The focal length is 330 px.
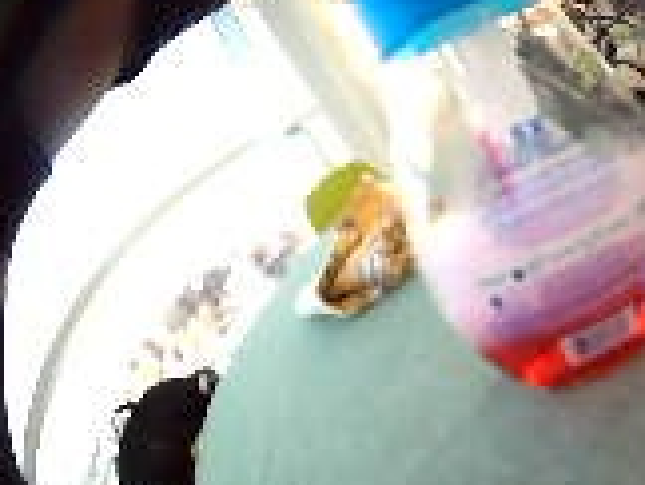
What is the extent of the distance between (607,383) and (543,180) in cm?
7.5

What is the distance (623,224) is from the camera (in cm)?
5.7

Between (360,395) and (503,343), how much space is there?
4.97 inches

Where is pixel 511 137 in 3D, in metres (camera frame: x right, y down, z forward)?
(0.042, -0.027, 0.067)

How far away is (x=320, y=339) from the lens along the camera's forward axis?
0.320 metres

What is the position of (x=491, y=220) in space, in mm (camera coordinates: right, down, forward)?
(41, -6, 74)

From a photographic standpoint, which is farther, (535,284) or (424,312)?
(424,312)

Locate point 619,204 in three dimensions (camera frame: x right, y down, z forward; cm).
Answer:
(7.1, -1.3, 5.7)

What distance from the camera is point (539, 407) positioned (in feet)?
0.284

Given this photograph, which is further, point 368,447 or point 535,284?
point 368,447

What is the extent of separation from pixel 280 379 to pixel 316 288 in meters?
0.101

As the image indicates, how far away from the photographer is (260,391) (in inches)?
13.84

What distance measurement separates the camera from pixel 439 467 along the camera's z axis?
4.02 inches

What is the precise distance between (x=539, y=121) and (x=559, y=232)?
2.9 cm

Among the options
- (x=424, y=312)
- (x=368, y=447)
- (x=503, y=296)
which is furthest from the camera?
(x=424, y=312)

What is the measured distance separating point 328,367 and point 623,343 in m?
0.216

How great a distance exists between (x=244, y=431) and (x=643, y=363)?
13.36 inches

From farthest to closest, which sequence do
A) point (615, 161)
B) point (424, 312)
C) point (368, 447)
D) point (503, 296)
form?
point (424, 312)
point (368, 447)
point (503, 296)
point (615, 161)

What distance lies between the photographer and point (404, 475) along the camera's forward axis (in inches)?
4.45

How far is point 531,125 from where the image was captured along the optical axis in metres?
0.064

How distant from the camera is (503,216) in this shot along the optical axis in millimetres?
71

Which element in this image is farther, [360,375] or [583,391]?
[360,375]

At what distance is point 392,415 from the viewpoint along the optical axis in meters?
0.151
